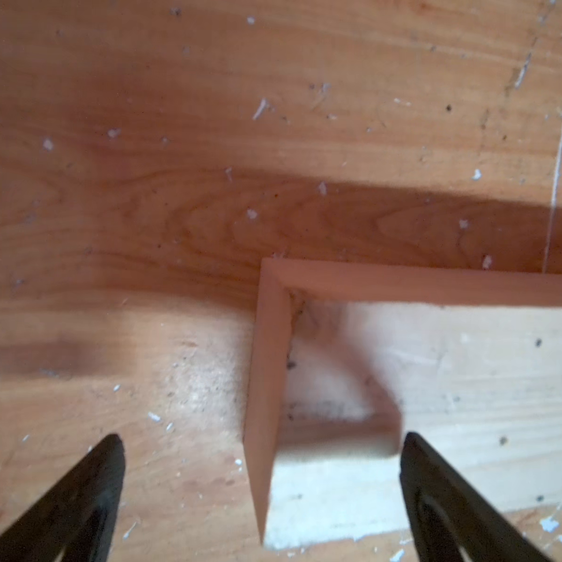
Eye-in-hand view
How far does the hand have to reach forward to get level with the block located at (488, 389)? 1.2 centimetres
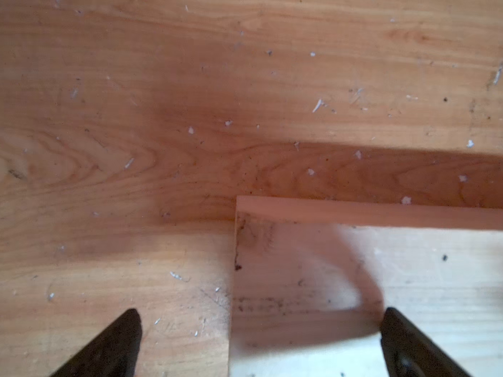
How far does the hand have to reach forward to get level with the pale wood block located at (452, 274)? 0.7 centimetres
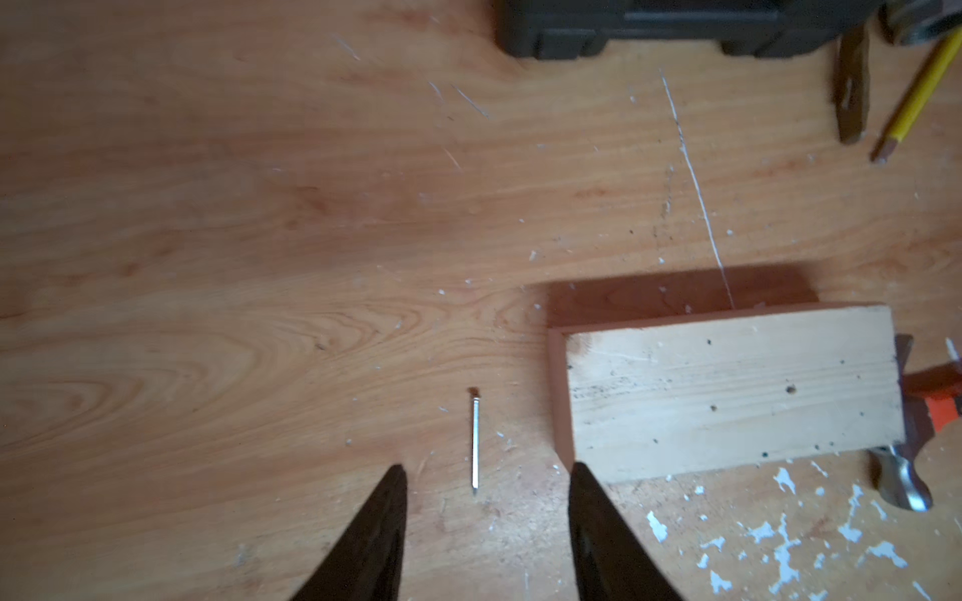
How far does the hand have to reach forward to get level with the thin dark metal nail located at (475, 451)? 8.5 centimetres
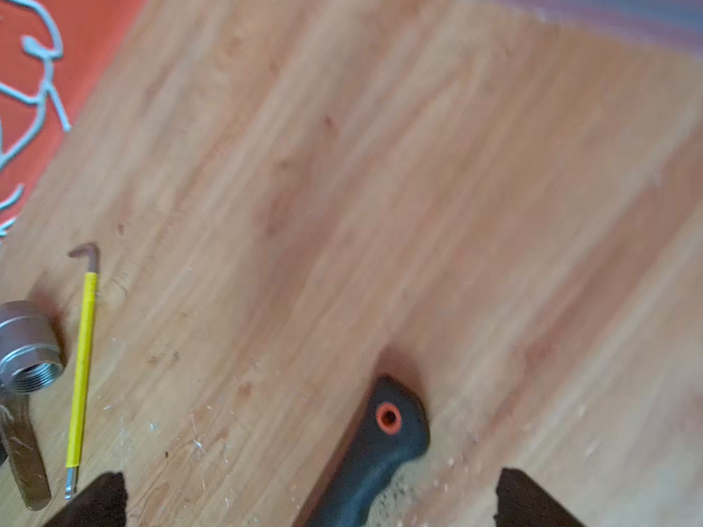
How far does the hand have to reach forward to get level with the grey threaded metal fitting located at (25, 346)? 18.0 centimetres
